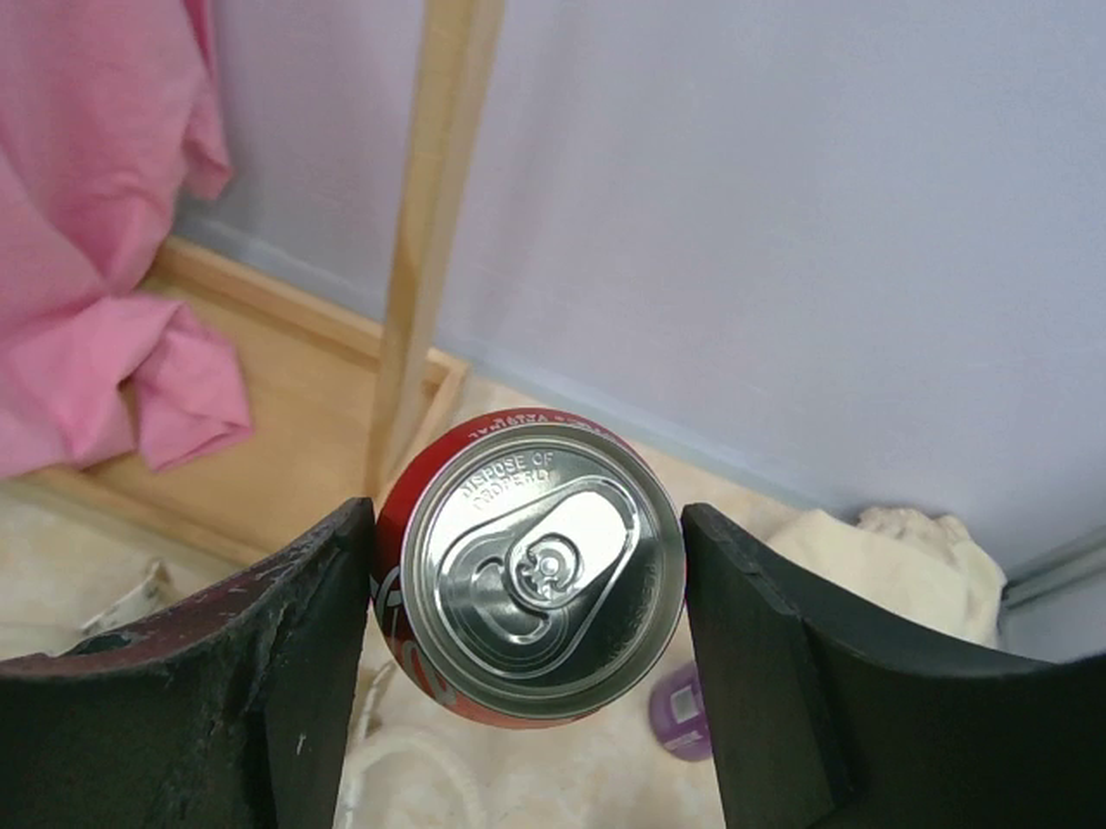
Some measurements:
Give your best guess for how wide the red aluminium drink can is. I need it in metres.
0.058m
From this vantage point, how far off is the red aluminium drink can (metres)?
0.120m
